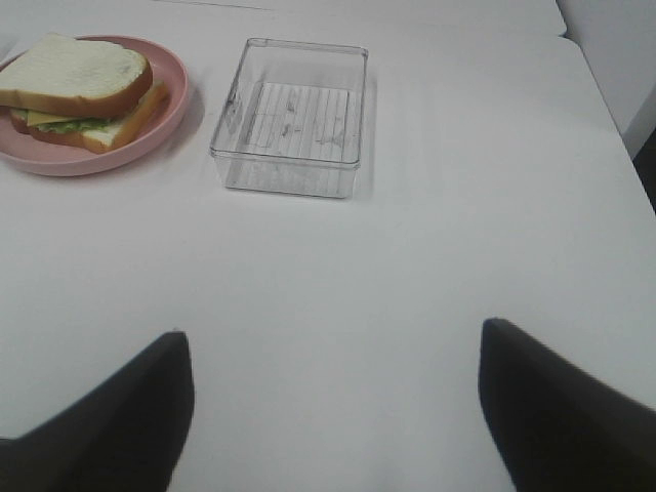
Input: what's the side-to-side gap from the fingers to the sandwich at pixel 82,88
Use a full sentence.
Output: Laterally, the sandwich at pixel 82,88 lies away from the gripper tips by 8 inches to the left.
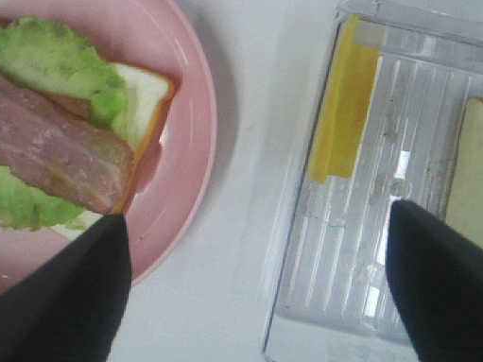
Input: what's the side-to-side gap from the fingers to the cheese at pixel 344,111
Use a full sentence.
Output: Laterally, the cheese at pixel 344,111 lies away from the gripper tips by 2 inches to the right.
